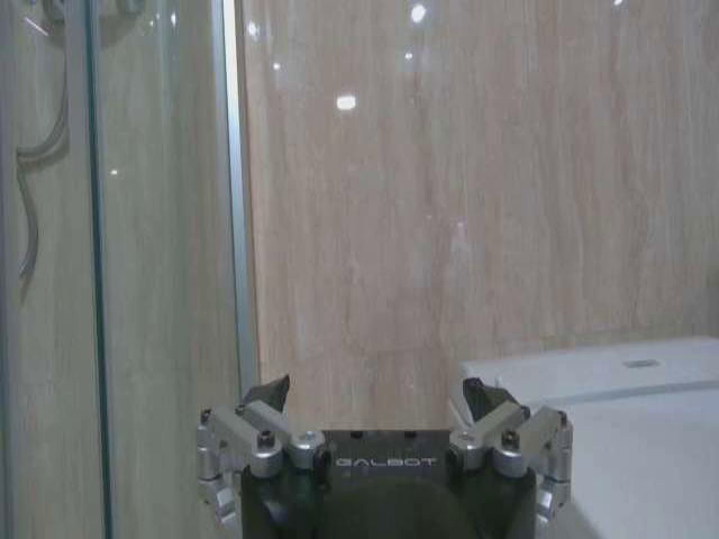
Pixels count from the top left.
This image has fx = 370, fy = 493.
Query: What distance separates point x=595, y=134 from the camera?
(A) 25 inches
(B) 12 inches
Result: A
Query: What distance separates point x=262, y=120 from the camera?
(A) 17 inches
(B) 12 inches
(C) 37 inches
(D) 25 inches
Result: D
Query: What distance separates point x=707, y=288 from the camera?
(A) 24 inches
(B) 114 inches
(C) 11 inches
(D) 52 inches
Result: A
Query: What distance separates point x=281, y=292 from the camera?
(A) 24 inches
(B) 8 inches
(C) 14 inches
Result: A
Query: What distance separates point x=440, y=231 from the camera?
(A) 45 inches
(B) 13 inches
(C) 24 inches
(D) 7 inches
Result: C
